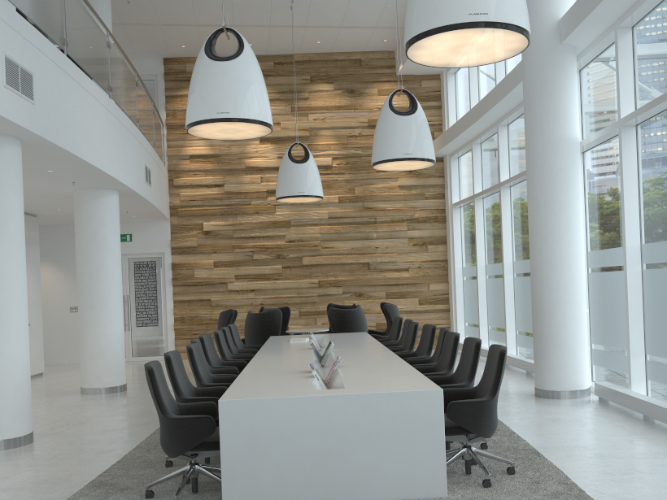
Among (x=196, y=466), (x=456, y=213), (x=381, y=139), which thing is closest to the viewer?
(x=196, y=466)

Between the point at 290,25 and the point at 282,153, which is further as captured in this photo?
the point at 282,153

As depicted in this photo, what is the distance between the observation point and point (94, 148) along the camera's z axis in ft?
30.3

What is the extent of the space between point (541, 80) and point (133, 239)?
33.7 feet

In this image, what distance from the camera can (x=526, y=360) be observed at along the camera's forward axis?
11035mm

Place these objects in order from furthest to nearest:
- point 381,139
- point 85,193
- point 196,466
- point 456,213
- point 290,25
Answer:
1. point 456,213
2. point 290,25
3. point 85,193
4. point 381,139
5. point 196,466

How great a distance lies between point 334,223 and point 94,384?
695cm

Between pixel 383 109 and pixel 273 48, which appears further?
pixel 273 48

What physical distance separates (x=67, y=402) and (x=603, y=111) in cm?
811

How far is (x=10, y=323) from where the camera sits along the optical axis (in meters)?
7.19

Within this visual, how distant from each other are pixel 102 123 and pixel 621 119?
21.1ft

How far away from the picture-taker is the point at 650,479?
499 centimetres

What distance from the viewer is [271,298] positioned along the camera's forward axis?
52.5 ft

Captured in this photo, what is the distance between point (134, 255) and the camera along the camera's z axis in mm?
16219

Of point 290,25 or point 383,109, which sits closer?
point 383,109

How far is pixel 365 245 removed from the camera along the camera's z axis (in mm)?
16125

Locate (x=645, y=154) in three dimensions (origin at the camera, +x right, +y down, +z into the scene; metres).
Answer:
(3.37, -1.03, 7.76)

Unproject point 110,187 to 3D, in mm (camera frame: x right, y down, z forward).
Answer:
(-3350, -934, 11002)

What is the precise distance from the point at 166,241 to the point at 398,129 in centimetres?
811

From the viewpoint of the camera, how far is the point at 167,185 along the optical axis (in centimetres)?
1596

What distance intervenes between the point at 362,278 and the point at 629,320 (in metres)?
8.59

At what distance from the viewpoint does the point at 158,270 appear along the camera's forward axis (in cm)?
1622

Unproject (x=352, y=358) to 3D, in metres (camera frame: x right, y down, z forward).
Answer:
(0.19, 1.08, 7.12)
